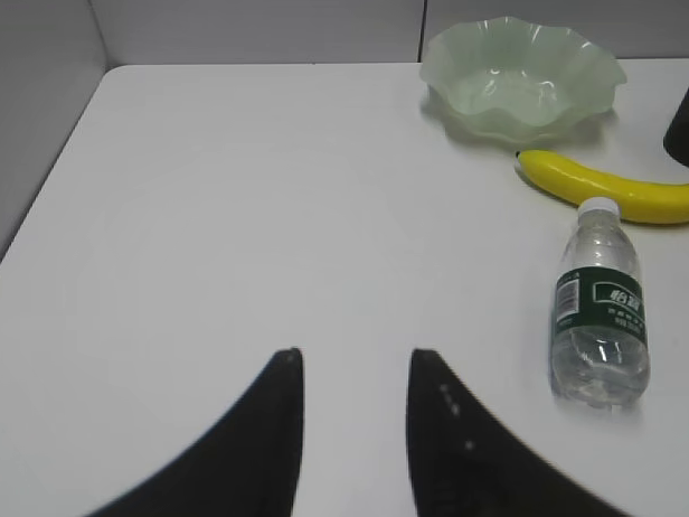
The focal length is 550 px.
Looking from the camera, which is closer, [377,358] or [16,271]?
[377,358]

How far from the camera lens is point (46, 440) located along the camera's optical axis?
1.189ft

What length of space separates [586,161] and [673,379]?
24.8 centimetres

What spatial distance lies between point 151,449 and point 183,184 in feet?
0.87

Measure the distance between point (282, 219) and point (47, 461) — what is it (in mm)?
256

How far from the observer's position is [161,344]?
1.349 feet

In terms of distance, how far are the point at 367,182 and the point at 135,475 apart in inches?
12.56

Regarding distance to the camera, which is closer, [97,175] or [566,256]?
[566,256]

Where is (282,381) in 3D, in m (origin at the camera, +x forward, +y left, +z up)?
(0.100, 0.011, -0.022)

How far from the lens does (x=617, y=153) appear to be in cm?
56.8

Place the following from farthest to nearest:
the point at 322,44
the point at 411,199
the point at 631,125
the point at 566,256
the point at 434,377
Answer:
the point at 322,44 > the point at 631,125 > the point at 411,199 > the point at 566,256 > the point at 434,377

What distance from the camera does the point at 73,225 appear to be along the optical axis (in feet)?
1.62

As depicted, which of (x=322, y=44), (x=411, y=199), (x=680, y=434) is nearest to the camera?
(x=680, y=434)

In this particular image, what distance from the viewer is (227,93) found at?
644mm

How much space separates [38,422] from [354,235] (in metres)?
0.27

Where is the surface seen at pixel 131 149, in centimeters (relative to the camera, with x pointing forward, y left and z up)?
(57.2, 22.2, 11.4)

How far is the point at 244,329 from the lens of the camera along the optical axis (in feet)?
1.38

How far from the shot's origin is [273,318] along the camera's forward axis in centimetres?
42.7

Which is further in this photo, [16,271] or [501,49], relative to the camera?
[501,49]

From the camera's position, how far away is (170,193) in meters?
0.53

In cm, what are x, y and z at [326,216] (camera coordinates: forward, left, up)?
(50.3, 1.7, 3.9)

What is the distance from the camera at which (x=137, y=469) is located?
1.148 ft

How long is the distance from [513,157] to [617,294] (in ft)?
0.75
